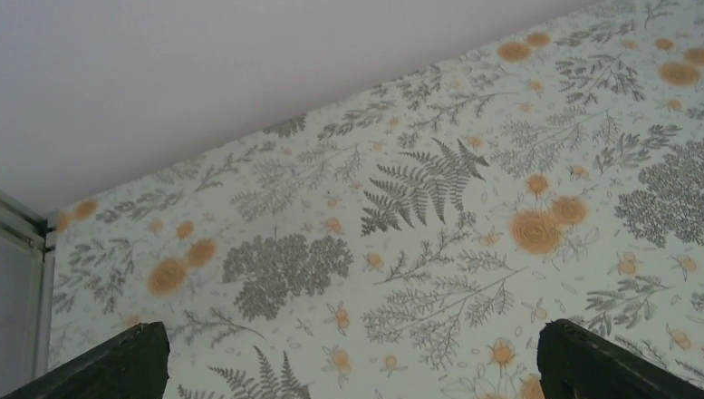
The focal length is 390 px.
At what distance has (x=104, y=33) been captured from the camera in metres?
0.353

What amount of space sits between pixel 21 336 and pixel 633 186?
2.091 feet

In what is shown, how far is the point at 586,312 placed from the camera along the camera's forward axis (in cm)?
32.5

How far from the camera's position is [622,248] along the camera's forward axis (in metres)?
0.351

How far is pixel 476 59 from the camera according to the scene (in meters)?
0.513

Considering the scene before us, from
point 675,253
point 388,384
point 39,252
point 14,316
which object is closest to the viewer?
point 388,384

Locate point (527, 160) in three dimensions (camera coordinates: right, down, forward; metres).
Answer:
(0.185, -0.042, 0.416)

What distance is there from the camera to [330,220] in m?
0.406

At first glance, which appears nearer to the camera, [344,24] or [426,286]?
[426,286]

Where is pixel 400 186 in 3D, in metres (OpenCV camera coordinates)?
(0.052, -0.014, 0.419)

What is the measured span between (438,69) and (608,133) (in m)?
0.210

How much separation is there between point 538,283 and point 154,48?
0.423 metres

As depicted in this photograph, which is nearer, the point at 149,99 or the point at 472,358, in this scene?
the point at 472,358

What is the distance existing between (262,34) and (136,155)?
0.697 ft

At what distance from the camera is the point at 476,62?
51.1 cm

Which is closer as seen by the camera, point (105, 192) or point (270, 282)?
point (270, 282)

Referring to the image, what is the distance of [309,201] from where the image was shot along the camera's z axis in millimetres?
423

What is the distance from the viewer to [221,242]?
410 millimetres

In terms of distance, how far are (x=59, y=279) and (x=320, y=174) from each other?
0.302 m

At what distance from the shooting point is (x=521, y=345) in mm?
317

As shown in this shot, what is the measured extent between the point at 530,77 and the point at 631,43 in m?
0.138

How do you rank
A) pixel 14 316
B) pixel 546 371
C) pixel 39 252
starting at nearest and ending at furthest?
pixel 546 371, pixel 14 316, pixel 39 252

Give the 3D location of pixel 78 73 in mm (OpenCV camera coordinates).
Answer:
(-266, -122, 371)
